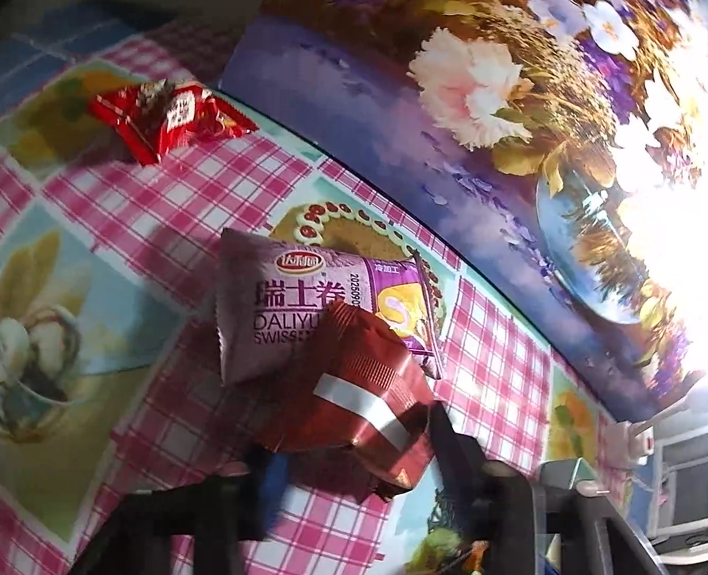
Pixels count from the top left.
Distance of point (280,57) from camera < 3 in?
no

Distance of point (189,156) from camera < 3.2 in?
no

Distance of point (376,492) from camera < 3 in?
no

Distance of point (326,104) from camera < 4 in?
no

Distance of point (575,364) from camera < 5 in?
no

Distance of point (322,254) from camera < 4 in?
no

